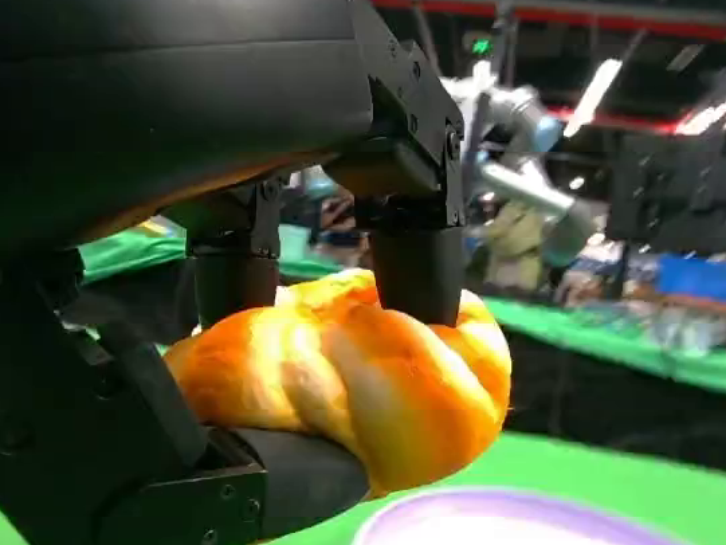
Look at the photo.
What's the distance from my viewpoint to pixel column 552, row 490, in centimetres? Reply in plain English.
The range from the camera to pixel column 552, row 490 is 40 cm.

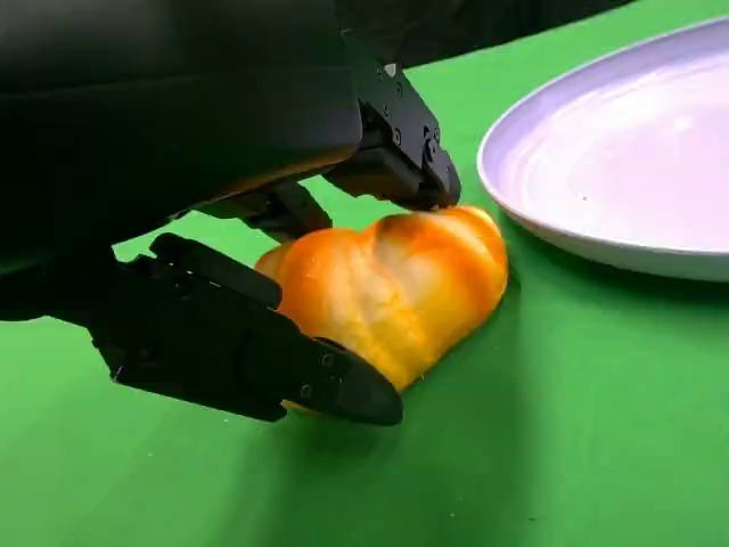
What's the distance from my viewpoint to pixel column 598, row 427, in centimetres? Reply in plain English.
The range from the camera to pixel column 598, row 427 is 12 cm.

